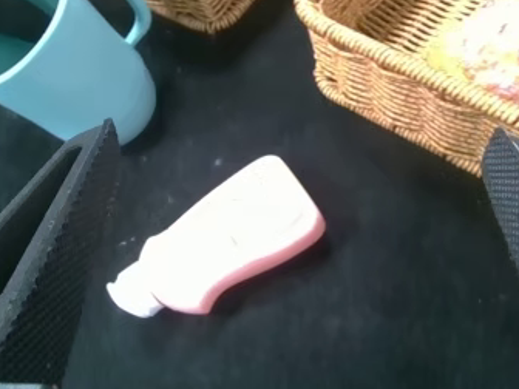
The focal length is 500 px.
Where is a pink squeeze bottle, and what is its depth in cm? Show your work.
Location: (229, 238)
Endpoints: (123, 309), (305, 188)
Size in the image = sqrt((305 - 123)^2 + (309 - 188)^2) = 219 px
Real size: about 11.3 cm
Depth = focal length * real size / size in the image = 500 * 11.3 / 219 = 25.8 cm
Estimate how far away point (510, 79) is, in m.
0.22
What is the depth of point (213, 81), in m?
0.34
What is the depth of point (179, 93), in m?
0.34
